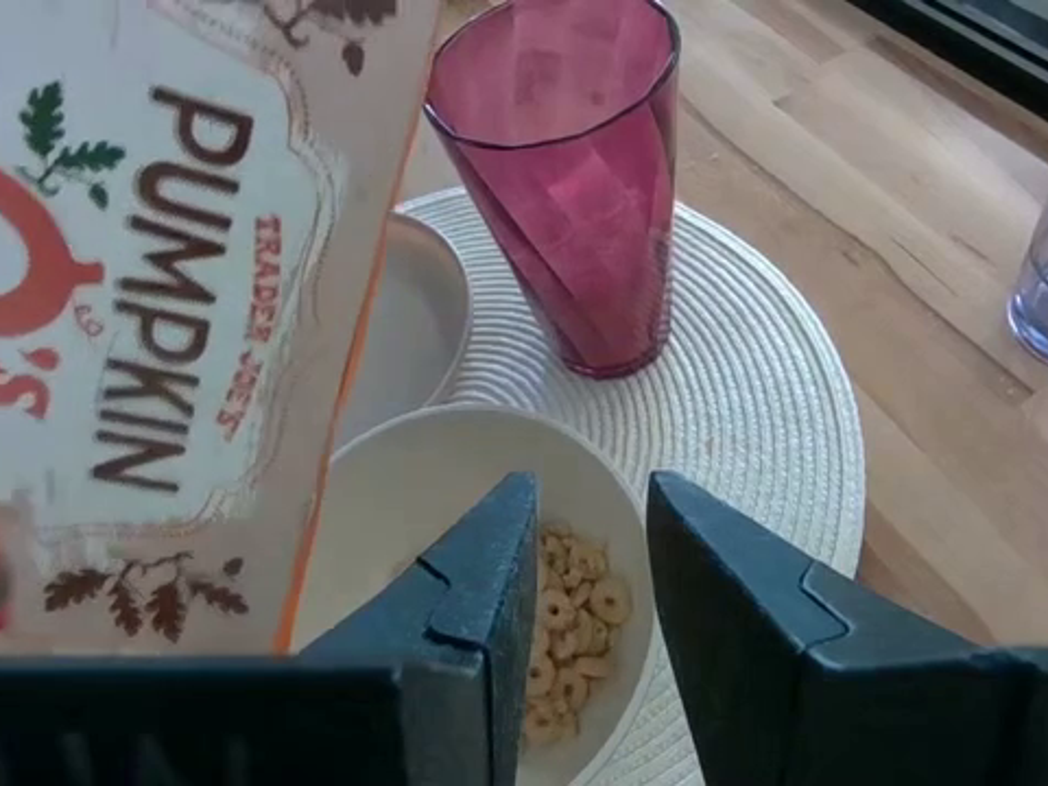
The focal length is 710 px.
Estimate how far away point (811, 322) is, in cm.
34.5
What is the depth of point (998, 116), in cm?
39.0
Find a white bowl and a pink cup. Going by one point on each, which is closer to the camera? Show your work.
White bowl: pixel (424, 492), depth ~ 29.3 cm
Pink cup: pixel (577, 164), depth ~ 23.1 cm
Compare the depths: 23.1 < 29.3
Closer to the camera: pink cup
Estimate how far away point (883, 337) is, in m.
0.334
